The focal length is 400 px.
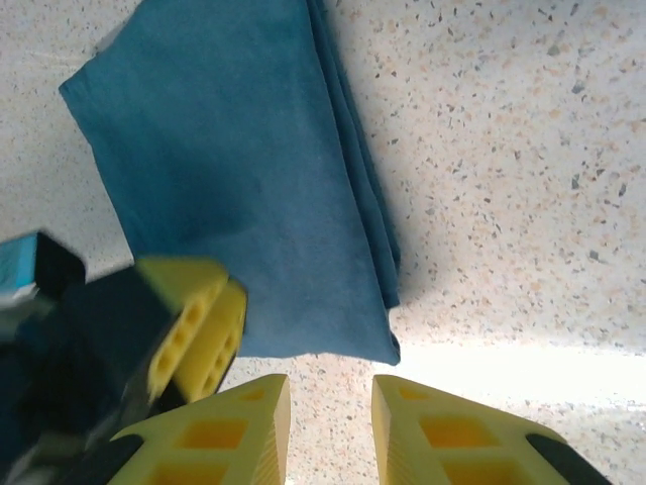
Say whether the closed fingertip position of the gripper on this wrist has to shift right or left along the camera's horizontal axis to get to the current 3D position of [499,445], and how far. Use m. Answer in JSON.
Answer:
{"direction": "right", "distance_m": 0.025}

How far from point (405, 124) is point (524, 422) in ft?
0.500

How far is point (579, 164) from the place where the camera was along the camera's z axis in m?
0.158

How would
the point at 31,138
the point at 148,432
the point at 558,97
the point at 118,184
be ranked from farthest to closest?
the point at 31,138, the point at 118,184, the point at 558,97, the point at 148,432

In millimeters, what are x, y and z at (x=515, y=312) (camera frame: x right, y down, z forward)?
(92, 32, 189)

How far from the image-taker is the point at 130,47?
26.9cm

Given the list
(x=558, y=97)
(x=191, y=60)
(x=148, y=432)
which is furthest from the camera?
(x=191, y=60)

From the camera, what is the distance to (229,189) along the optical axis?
25.6 cm

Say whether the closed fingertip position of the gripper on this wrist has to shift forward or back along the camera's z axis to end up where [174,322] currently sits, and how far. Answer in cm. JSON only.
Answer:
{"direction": "forward", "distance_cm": 6.9}

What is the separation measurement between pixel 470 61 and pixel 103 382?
200 millimetres

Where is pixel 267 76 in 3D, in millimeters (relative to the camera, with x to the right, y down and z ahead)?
(-32, -95, 220)

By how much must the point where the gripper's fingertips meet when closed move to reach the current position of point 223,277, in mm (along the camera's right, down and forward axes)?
(-50, -20, 97)

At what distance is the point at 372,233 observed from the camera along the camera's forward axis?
0.693ft

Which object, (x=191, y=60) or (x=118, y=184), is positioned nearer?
(x=191, y=60)

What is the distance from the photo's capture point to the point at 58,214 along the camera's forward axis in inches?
16.05

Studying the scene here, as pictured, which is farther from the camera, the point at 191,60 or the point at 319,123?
the point at 191,60

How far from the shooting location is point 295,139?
0.222 m

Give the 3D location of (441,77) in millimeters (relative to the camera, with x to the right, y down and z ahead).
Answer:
(52, -76, 175)

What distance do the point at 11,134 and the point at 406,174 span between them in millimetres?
432

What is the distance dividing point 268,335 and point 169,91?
17.7 cm

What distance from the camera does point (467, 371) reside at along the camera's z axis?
21.1 cm

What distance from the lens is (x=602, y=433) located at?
184mm

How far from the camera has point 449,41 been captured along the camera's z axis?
0.556 ft

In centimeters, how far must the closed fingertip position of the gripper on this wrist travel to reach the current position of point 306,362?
18.8

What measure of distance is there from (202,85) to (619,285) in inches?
9.67

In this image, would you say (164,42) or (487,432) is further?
(164,42)

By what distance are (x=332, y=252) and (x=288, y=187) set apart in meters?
0.046
